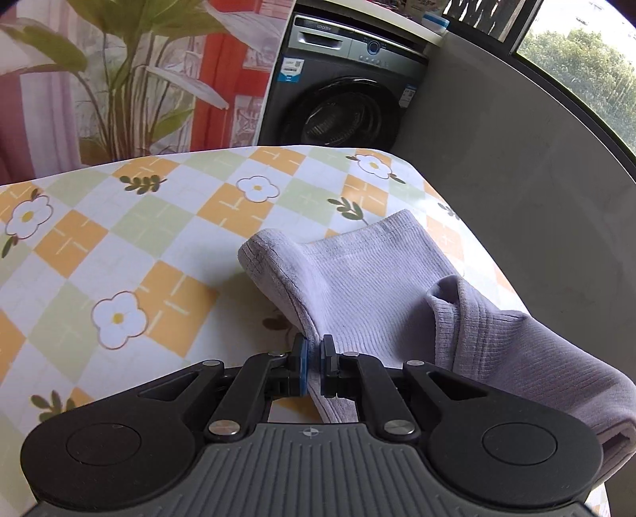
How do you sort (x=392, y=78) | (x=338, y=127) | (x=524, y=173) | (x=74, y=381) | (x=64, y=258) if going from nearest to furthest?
1. (x=74, y=381)
2. (x=64, y=258)
3. (x=524, y=173)
4. (x=392, y=78)
5. (x=338, y=127)

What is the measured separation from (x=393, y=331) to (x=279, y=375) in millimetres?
121

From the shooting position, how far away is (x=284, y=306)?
168 millimetres

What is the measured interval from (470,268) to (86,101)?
0.539 m

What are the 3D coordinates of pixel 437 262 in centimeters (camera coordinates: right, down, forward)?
(10.8, -0.5, 24.0)

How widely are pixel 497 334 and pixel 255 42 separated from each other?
426 mm

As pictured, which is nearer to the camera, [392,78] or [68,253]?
[68,253]

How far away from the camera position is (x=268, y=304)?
8.09 inches

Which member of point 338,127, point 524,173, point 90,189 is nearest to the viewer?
point 90,189

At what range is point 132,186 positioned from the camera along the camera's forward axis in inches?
9.11

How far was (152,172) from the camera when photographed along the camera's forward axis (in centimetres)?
25.0

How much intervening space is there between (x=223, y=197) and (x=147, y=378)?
17.0 centimetres

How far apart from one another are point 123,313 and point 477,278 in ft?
1.123

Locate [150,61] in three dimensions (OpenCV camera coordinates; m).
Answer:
(-0.206, -0.264, 0.270)

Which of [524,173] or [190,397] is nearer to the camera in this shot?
[190,397]

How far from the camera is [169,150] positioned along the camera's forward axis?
398 millimetres

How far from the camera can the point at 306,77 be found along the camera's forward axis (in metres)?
0.749

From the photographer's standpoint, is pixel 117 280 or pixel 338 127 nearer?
pixel 117 280

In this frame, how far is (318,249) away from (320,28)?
76.8cm

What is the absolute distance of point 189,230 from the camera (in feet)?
0.730

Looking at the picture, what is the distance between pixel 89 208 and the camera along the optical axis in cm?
20.2

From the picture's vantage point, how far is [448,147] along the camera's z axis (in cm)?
92.2

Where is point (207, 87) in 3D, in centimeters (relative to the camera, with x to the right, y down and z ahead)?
(-14.6, -25.4, 34.5)
